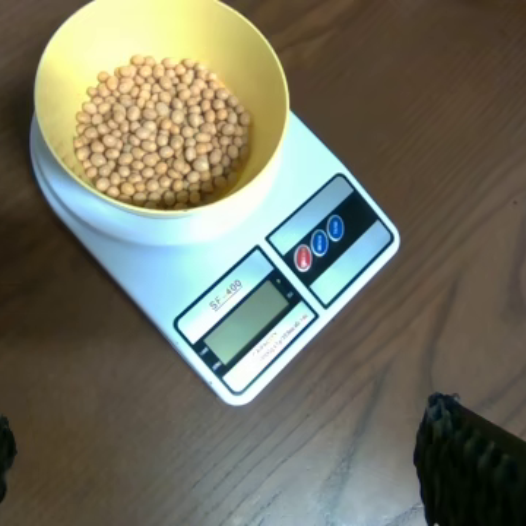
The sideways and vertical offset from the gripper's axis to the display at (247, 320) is 0.7 inches right and 2.9 inches down.
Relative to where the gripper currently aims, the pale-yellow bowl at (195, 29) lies 0.5 inches left and 2.9 inches up.
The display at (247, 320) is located 6.8 inches from the end effector's fingertips.
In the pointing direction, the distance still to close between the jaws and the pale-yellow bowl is 8.3 inches.
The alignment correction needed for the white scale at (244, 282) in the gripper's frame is 0.6 inches right and 2.2 inches down.
